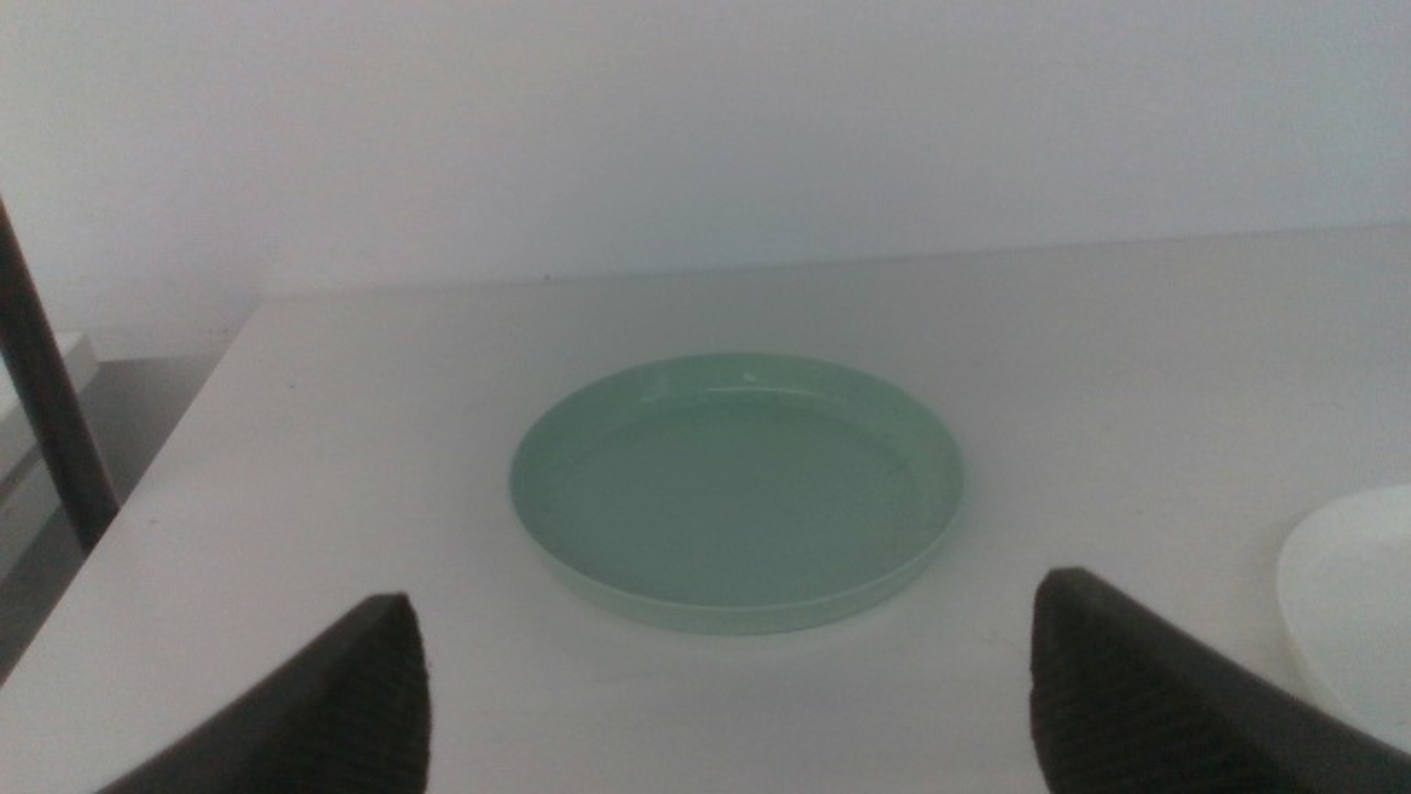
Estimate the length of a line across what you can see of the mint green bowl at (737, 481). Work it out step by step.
Actual size ~ 18.0 cm
Edges: (512, 492), (960, 492)
Apparent size = 960 - 512 = 448 px
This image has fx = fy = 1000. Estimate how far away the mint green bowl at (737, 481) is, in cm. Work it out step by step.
Distance = focal length * actual size / apparent size = 1000 * 18.0 / 448 = 40.2 cm
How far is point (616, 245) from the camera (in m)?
0.620
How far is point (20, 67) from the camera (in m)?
0.541
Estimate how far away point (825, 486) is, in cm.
41.9
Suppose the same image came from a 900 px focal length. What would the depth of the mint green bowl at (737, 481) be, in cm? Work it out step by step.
Distance = focal length * actual size / apparent size = 900 * 18.0 / 448 = 36.2 cm
